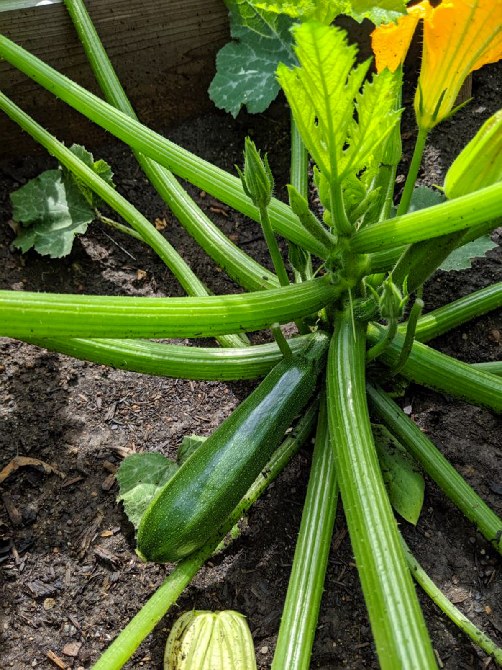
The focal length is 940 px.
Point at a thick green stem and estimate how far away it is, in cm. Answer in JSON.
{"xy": [175, 356], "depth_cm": 63.7}
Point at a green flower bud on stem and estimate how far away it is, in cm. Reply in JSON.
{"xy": [256, 176], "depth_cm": 57.1}
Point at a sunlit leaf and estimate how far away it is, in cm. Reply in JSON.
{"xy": [338, 102], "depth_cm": 51.3}
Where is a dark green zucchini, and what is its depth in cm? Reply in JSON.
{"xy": [227, 460], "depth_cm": 60.1}
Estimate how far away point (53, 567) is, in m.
0.65
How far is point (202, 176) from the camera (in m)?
0.63
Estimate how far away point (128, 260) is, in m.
0.82
